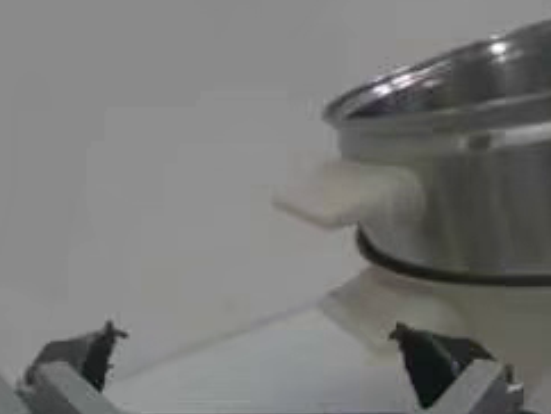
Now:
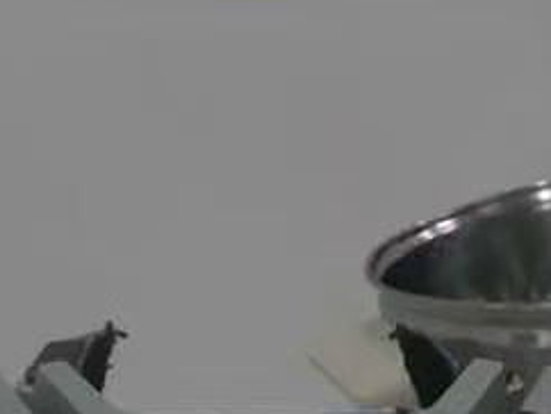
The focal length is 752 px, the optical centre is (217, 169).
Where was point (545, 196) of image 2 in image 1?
[498, 50]
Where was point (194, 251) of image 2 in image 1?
[151, 141]
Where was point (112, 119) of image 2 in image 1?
[59, 10]
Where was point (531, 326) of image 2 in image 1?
[485, 127]
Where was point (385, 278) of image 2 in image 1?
[345, 120]
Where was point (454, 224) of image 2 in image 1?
[410, 79]
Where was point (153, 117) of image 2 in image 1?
[101, 6]
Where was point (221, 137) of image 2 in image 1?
[172, 24]
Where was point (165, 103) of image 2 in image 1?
out of view
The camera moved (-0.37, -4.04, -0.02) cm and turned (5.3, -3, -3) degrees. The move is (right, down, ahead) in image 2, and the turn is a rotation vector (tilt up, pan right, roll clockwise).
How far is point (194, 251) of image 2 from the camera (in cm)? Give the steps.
Same point in image 1: (151, 141)
Lens distortion: small
Corrected for the turn = (151, 141) rotated by (-5.3, 3, 3) degrees = (190, 208)
Disparity in y = 208 - 251 = -43 px
Pixels from centre = 208 - 169 = 39 px
Depth = (focal length * move down - pixels from centre * move ahead) / disparity = (752 * (-4.04) - 39 * (-0.02)) / (-43) = (-3038.08 - (-0.78)) / (-43) = -3037.3 / (-43) = 70.6 cm
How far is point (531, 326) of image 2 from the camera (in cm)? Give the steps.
Same point in image 1: (485, 127)
Lens distortion: small
Corrected for the turn = (485, 127) rotated by (-5.3, 3, 3) degrees = (530, 212)
Disparity in y = 212 - 326 = -114 px
Pixels from centre = 212 - 169 = 43 px
Depth = (focal length * move down - pixels from centre * move ahead) / disparity = (752 * (-4.04) - 43 * (-0.02)) / (-114) = (-3038.08 - (-0.86)) / (-114) = -3037.22 / (-114) = 26.6 cm
